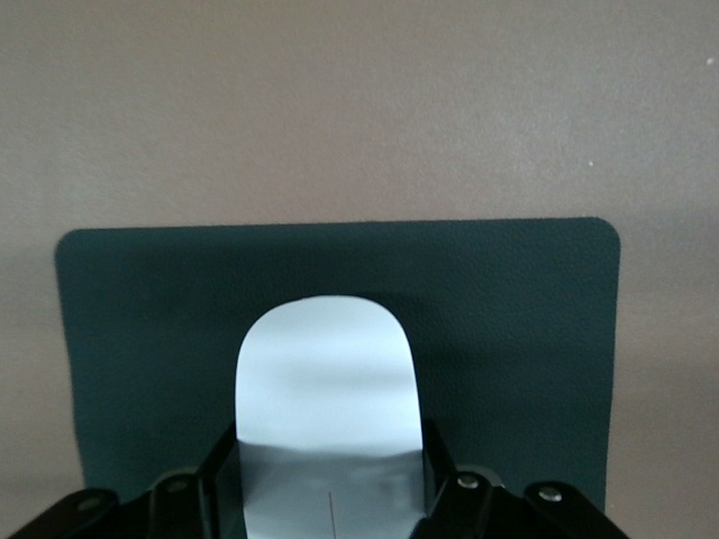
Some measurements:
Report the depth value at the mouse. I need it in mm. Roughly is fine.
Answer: 138 mm
